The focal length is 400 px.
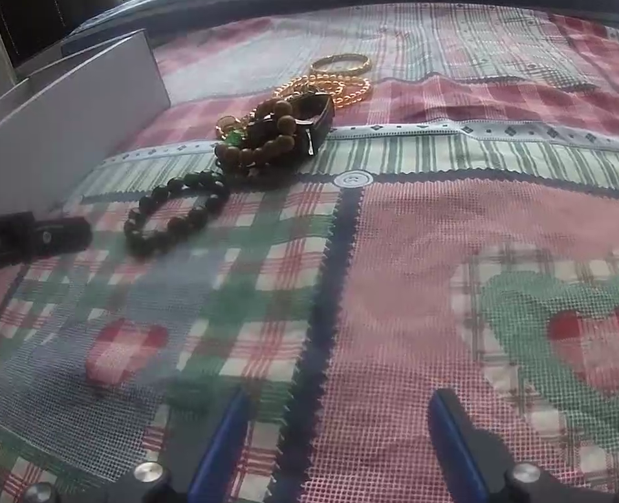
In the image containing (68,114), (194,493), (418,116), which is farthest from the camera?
(68,114)

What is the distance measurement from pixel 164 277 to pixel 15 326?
0.394 ft

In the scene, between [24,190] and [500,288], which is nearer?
[500,288]

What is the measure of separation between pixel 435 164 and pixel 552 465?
0.180 m

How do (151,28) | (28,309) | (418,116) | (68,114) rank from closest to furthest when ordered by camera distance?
(28,309), (418,116), (68,114), (151,28)

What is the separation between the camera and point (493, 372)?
0.133m

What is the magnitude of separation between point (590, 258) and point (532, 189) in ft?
0.187

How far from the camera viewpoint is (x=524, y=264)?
0.165 meters

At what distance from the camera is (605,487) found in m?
0.088

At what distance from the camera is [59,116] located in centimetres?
29.1

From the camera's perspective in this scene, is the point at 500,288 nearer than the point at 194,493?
No

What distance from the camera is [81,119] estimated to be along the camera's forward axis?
313 mm

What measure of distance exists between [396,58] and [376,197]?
245 millimetres

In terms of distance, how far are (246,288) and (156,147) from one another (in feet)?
0.686

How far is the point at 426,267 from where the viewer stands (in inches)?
6.88

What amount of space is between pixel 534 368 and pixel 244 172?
0.208 meters

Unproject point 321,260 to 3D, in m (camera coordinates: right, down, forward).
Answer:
(0.006, 0.004, 0.190)

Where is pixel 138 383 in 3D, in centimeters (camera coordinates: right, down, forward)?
(-7.7, 5.7, 15.9)

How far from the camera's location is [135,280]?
0.211 metres

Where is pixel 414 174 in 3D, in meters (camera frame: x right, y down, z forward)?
(0.061, -0.046, 0.225)

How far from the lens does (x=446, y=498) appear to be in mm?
105

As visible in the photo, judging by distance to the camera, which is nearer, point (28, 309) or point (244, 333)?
point (244, 333)

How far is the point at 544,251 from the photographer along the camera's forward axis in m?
0.166
